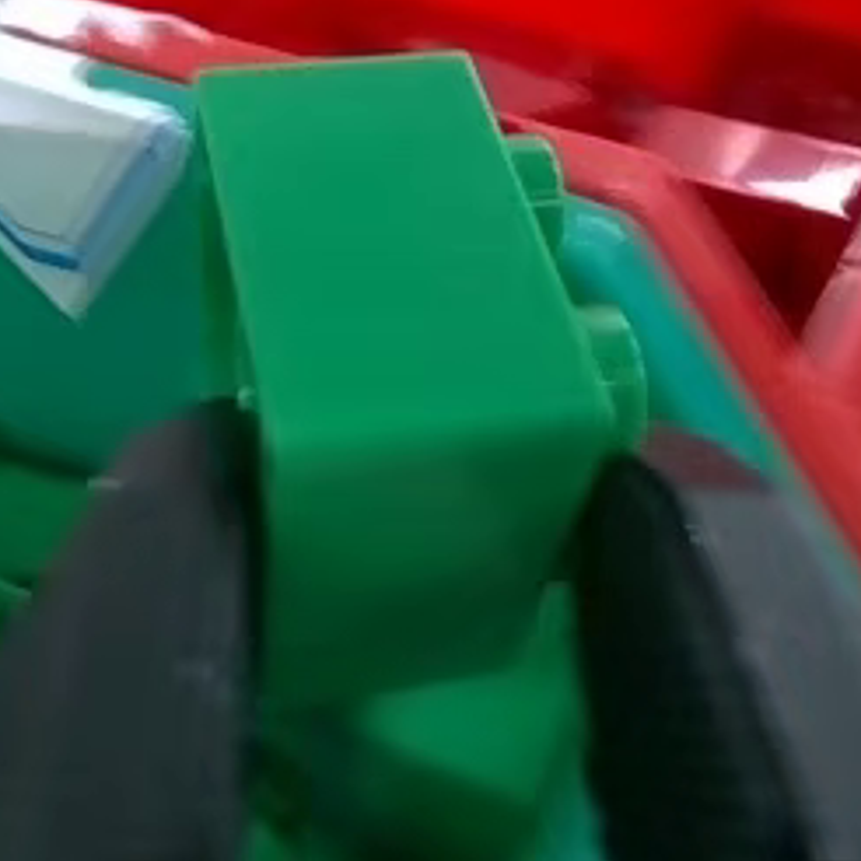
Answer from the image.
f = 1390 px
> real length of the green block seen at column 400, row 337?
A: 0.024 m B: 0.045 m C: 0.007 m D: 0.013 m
B
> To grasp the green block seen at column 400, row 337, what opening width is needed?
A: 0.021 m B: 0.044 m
A
